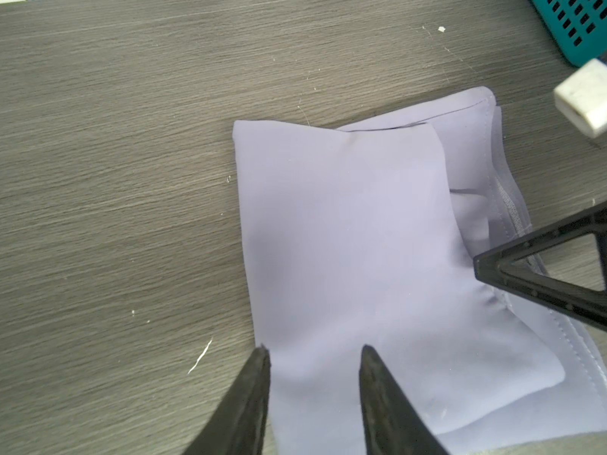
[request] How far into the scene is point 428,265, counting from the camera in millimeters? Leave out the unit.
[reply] 162
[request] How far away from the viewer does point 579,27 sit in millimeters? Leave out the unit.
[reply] 232
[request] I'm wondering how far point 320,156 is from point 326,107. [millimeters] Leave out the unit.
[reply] 64
